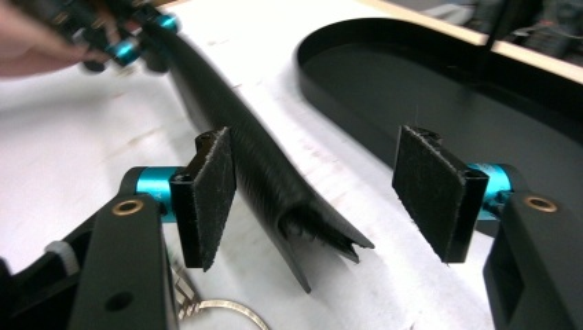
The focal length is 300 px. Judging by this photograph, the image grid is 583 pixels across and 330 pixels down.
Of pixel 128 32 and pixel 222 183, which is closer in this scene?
pixel 222 183

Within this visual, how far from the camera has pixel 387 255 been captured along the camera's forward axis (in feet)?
0.59

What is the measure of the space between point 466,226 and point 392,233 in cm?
11.6

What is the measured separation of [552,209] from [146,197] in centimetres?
9.6

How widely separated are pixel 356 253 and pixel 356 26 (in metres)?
0.27

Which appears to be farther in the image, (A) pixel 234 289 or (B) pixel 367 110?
(B) pixel 367 110

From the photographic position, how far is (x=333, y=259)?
0.596 ft

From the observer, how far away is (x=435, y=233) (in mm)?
88

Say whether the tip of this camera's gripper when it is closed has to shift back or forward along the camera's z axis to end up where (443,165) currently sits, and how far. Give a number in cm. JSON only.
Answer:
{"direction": "back", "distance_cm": 3.0}

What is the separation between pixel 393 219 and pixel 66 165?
10.73 inches

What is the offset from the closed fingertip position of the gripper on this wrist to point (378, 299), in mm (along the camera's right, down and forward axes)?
(39, 68, 52)

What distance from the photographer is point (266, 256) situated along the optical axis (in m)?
0.19

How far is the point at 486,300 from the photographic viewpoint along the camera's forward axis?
15.9 cm

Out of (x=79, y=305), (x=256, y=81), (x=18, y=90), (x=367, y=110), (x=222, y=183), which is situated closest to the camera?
(x=79, y=305)

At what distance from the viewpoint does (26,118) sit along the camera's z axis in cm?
31.3

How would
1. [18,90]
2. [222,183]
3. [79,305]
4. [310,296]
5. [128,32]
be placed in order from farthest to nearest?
[18,90]
[128,32]
[310,296]
[222,183]
[79,305]

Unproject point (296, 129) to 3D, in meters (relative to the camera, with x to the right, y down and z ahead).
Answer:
(0.004, -0.031, 0.265)

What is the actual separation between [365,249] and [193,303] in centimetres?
10.4

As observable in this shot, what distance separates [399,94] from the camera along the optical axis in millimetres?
288

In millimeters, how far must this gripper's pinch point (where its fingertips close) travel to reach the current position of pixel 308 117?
170

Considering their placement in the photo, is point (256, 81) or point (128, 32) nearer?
point (128, 32)

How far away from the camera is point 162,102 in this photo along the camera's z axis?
1.024 ft

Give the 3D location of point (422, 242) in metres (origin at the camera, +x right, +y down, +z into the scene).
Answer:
(0.081, 0.048, 0.184)

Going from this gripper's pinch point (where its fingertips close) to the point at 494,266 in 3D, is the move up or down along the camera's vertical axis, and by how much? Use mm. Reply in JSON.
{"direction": "down", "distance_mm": 19}

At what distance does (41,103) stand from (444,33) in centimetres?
43.9

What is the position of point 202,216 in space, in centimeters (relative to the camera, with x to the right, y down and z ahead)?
(-2.3, 1.4, 7.8)

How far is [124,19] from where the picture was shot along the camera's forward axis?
0.771 ft
